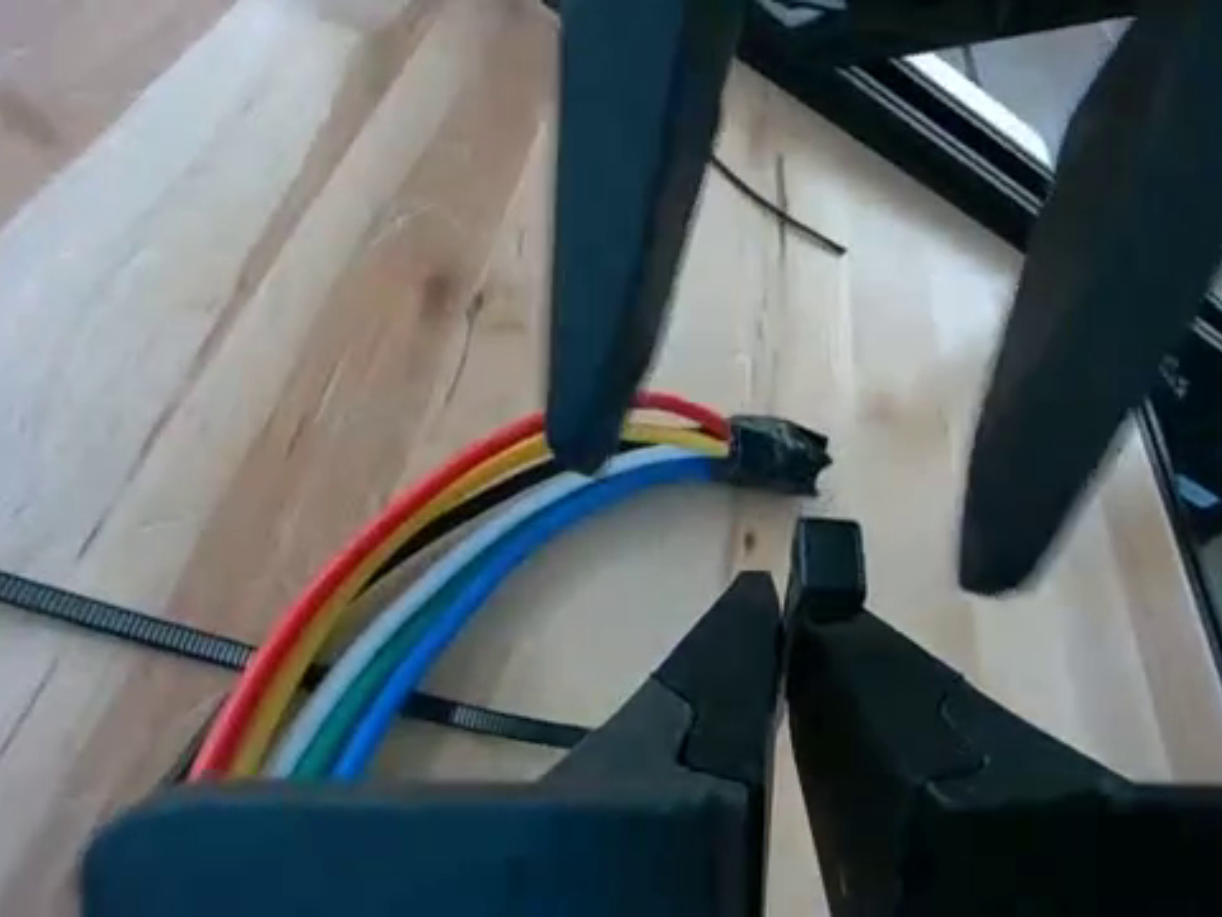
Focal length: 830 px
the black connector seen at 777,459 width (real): 2.1 centimeters
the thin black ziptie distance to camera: 13.6 centimeters
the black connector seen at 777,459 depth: 23.6 centimeters
